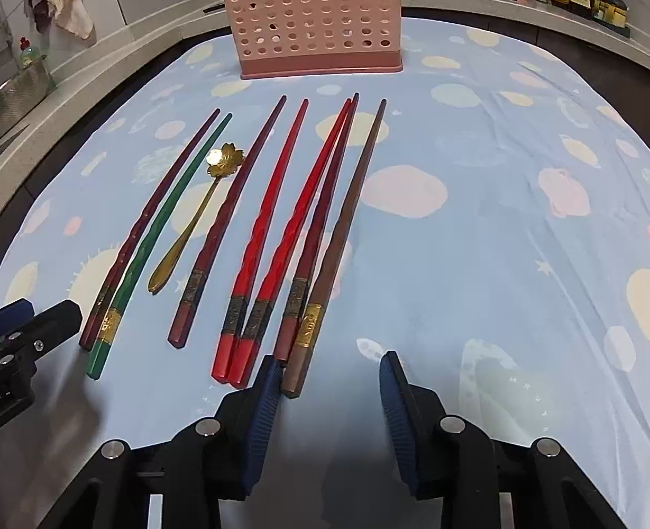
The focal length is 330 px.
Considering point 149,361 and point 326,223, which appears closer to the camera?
point 149,361

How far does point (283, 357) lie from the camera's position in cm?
12.7

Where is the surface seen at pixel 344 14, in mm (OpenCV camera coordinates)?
(17, -249, 256)

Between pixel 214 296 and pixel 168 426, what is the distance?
0.214ft

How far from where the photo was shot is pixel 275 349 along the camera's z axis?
129 mm

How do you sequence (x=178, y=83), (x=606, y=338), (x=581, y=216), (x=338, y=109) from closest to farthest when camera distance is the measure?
(x=606, y=338) < (x=581, y=216) < (x=338, y=109) < (x=178, y=83)

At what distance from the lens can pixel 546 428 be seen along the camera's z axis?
0.094 meters

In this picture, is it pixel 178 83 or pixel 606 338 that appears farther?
pixel 178 83

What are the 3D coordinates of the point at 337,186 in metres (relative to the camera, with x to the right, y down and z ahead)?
(0.007, -0.045, 0.187)

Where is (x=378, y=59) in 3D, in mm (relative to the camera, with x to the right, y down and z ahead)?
(54, -218, 294)

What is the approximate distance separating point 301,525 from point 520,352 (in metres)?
0.108

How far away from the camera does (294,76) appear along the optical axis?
314 mm

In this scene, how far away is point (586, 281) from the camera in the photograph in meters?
0.129

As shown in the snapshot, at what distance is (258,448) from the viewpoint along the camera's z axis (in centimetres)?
8.1

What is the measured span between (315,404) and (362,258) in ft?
0.232

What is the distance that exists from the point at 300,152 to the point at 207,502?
0.207 m

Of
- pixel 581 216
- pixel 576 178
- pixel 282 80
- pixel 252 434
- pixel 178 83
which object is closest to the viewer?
pixel 252 434

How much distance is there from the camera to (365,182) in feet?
0.612

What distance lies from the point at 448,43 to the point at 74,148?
0.555m

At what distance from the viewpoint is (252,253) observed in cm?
16.3

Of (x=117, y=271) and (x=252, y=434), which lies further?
(x=117, y=271)

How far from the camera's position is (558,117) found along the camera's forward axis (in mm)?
229

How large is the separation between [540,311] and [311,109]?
0.228 metres
